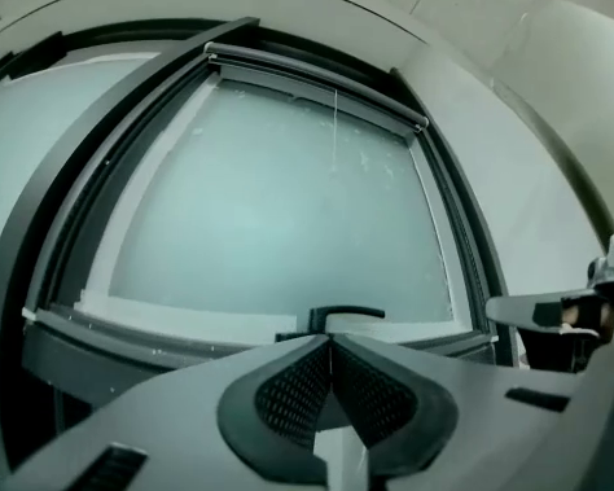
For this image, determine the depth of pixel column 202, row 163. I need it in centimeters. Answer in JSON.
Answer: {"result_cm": 37.0}
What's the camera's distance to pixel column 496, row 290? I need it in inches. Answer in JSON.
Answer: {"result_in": 13.0}
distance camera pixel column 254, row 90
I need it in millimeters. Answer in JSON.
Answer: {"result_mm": 530}
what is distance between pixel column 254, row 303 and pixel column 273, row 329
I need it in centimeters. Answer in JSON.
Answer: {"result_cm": 5.0}
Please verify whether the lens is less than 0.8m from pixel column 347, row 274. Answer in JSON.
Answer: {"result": true}
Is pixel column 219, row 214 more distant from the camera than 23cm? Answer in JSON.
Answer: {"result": true}
